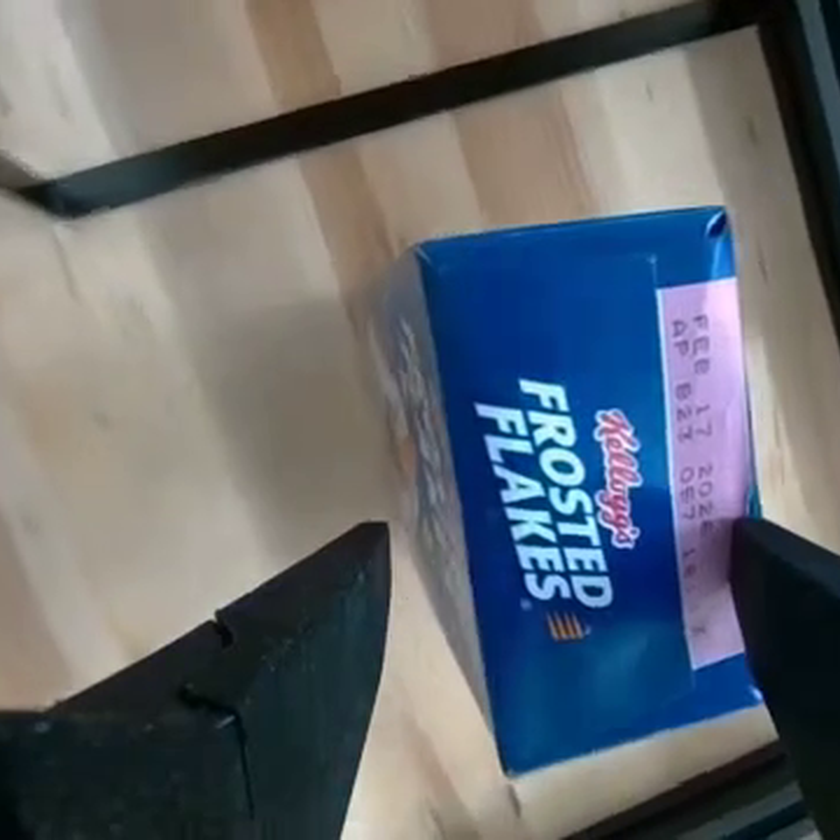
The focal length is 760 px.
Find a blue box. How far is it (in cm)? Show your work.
Position in the image: (589, 477)
Edges: (548, 224), (611, 747)
Size in pixels = √((611 − 548)² + (747 − 224)²) = 527 px
True size ≈ 6.6 cm
Distance from the camera = focal length × true size ÷ size in pixels = 760 × 6.6 ÷ 527 = 9.5 cm
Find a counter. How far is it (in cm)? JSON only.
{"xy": [15, 467], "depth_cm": 19.3}
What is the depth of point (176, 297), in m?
0.196
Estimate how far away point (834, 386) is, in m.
0.237
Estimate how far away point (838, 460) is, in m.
0.240
